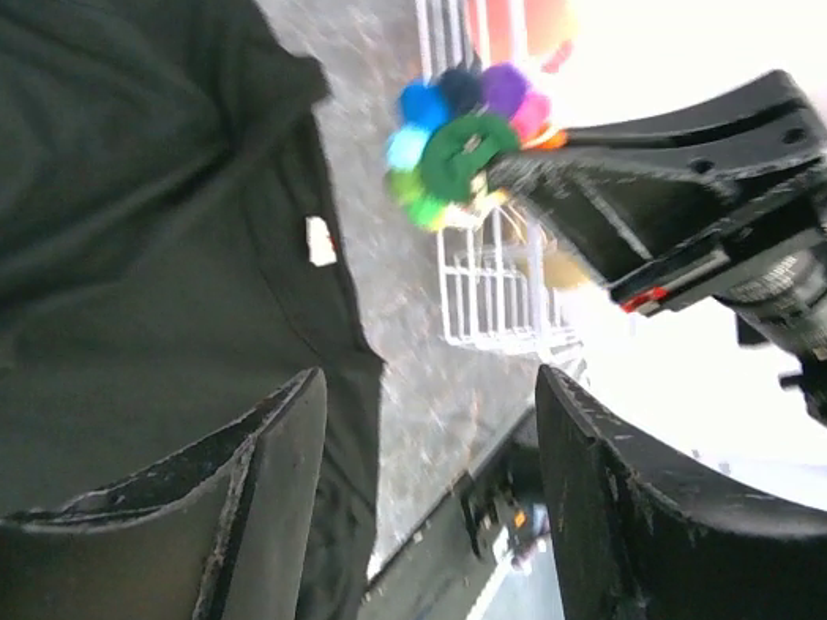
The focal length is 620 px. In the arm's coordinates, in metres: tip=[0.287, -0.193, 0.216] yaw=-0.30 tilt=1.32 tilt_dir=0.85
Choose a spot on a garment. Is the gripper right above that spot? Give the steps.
Garment: at (127, 169)
Going straight down, the gripper lands at: (20, 389)
Gap right in the picture ~ 0.033 m
Gap up in the picture ~ 0.109 m
Picture right, in the arm's axes = (cos(yaw), sin(yaw)) = (cos(-0.30), sin(-0.30)) = (0.955, -0.296)
Picture up, in the arm's axes = (-sin(yaw), cos(yaw)) = (0.296, 0.955)
Move = gap right * picture right + gap up * picture up = 0.033 * (0.955, -0.296) + 0.109 * (0.296, 0.955) = (0.064, 0.094) m
Goal = tip + move = (0.287, -0.193) + (0.064, 0.094) = (0.351, -0.099) m
Distance to move = sqrt(0.064**2 + 0.094**2) = 0.114 m
Lined up (within 0.02 m)? 0.114 >= 0.02, so no
